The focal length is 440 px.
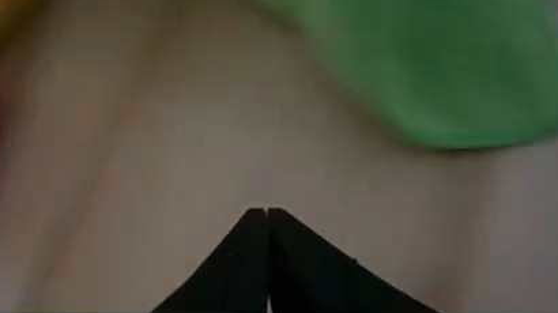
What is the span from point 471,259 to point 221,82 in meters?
0.10

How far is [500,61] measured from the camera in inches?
5.17

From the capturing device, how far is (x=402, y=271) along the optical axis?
131mm

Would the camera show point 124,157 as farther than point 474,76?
Yes

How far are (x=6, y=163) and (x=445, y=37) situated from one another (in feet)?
0.59

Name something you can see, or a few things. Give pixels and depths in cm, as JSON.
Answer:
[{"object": "green towel", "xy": [407, 18], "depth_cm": 13.3}]

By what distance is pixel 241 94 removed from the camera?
16.5 cm

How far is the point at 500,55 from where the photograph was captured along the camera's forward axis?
0.13 m

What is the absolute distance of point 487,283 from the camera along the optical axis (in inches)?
4.92

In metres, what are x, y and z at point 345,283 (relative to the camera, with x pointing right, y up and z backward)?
(0.010, -0.020, -0.069)

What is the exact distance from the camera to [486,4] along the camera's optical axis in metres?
0.13

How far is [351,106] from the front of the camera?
15.3cm

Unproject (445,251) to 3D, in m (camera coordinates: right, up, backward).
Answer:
(0.047, -0.027, -0.130)

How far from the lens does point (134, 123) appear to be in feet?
0.57

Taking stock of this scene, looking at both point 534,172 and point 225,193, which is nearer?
point 534,172

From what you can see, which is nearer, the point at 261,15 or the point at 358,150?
the point at 358,150

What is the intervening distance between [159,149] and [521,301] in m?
0.12
